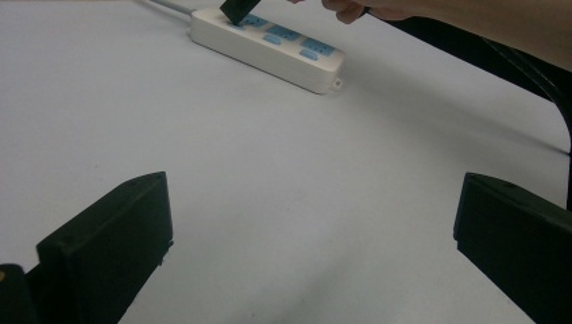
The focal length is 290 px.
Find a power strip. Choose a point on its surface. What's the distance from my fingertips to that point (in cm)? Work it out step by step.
Where the fingertips would meet: pixel (311, 181), depth: about 11.4 cm
Power strip: pixel (256, 42), depth: about 29.7 cm
Forward = object depth - fingertip depth = 29.7 - 11.4 = 18.3 cm
Right of the fingertips: about -3.9 cm
Down from the fingertips: about -12.9 cm
Straight-line distance = sqrt(forward^2 + right^2 + down^2) = sqrt(18.3^2 + (-3.9)^2 + (-12.9)^2) = 22.7 cm
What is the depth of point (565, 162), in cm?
33.8
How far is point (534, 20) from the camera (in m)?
0.238
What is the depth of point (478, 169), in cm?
28.0
